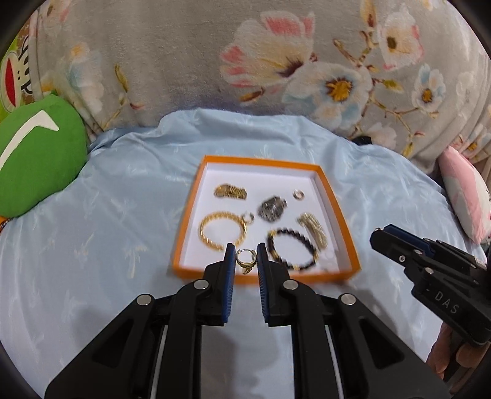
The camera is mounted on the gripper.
What would you say the width of the watch near (273, 209) is (cm)? About 3.3 centimetres across.
How far is the floral blanket near (276, 61) from me, looking through this camera (cm)? Depth: 29.3 centimetres.
Camera-wise, the light blue cloth near (107, 245) or the orange tray near (288, 277), which is closer? The closer one is the orange tray.
